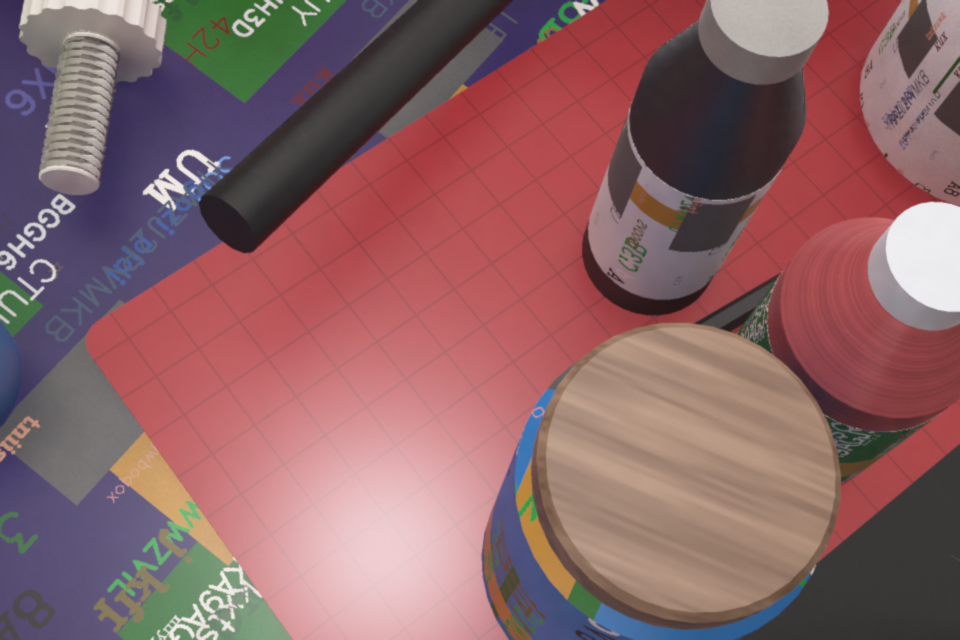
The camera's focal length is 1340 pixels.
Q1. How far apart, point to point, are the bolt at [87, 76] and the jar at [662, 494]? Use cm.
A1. ~25.1 cm

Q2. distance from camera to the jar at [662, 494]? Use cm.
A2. ~31.5 cm

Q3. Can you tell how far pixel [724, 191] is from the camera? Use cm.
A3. ~37.8 cm

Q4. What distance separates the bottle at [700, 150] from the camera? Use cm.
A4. ~36.4 cm

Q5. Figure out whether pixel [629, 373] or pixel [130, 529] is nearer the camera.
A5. pixel [629, 373]

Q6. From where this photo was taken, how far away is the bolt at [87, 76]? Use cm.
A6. ~44.8 cm

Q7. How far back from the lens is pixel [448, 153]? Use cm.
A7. ~48.3 cm

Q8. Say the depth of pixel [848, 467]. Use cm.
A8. ~41.0 cm

